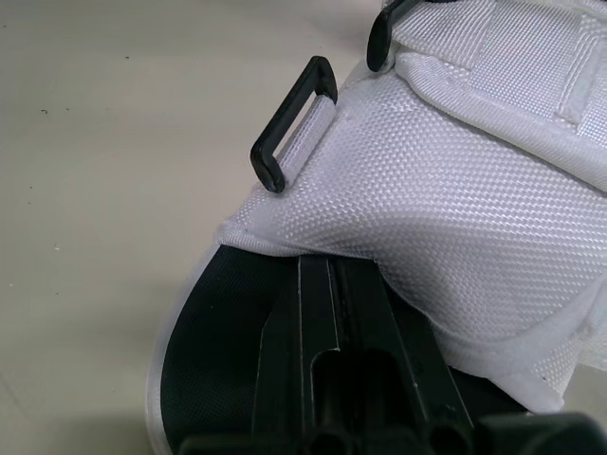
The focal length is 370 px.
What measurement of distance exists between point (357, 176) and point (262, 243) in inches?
1.13

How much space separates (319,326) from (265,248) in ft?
0.11

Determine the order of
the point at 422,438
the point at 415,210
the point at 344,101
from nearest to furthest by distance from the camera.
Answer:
the point at 422,438 → the point at 415,210 → the point at 344,101

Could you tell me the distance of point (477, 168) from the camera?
0.08 m

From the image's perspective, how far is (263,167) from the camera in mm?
85

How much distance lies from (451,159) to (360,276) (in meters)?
0.03

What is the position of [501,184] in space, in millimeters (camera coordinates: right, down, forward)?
(42, -9, 78)

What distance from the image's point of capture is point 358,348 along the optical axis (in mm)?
61

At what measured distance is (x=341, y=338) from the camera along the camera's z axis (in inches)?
2.46

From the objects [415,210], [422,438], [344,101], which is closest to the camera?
[422,438]

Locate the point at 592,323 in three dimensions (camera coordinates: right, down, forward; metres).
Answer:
(0.061, 0.020, 0.077)

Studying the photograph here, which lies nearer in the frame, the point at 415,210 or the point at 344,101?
the point at 415,210

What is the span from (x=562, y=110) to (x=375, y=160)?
0.156ft

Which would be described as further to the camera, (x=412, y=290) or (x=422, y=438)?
(x=412, y=290)

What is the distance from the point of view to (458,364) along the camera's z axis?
8.2 cm

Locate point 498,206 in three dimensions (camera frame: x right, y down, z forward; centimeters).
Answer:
(4.0, -0.5, 7.6)

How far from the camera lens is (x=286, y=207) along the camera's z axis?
87 millimetres

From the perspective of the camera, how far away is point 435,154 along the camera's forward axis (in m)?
0.08

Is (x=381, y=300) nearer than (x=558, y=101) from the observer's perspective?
Yes

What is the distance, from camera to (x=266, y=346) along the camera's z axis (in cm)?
6.5

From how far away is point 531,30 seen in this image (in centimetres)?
9.5

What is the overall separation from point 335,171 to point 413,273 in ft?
0.09

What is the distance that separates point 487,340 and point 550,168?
0.04 metres
